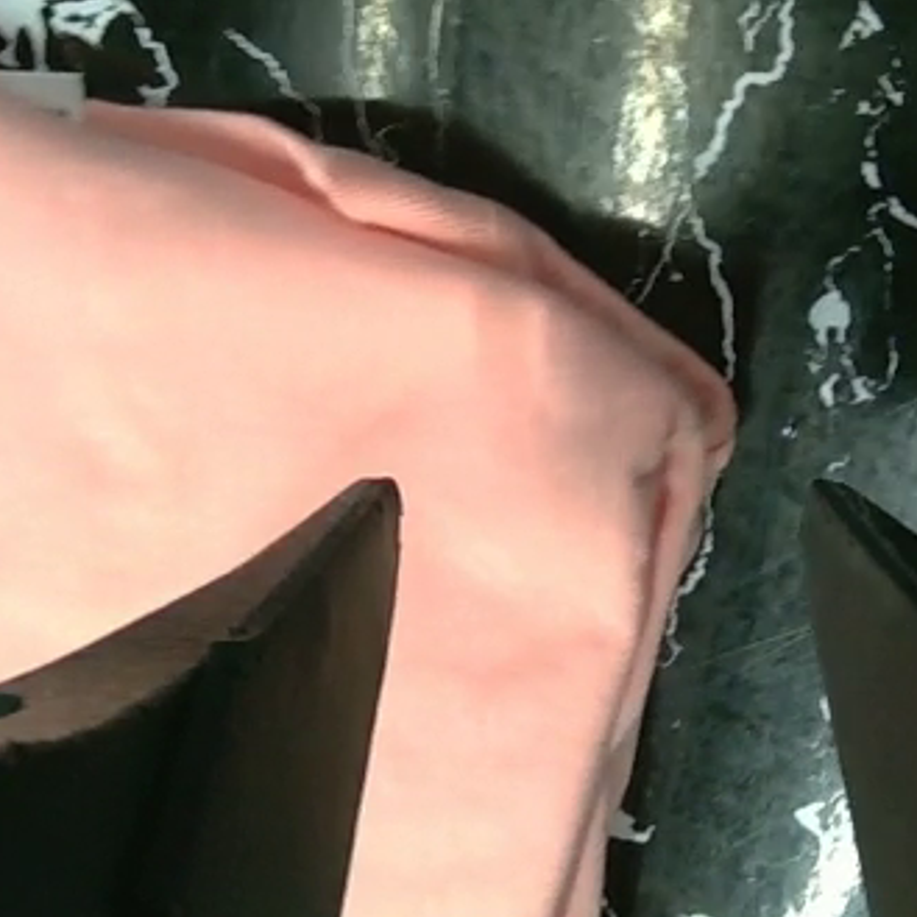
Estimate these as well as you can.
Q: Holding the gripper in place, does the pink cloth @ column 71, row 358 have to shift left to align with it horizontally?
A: nope
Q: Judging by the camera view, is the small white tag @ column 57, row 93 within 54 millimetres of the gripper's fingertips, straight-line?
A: nope
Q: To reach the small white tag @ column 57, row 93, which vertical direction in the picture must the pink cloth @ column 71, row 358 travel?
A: up
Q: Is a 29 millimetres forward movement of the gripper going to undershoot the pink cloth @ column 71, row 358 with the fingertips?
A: yep
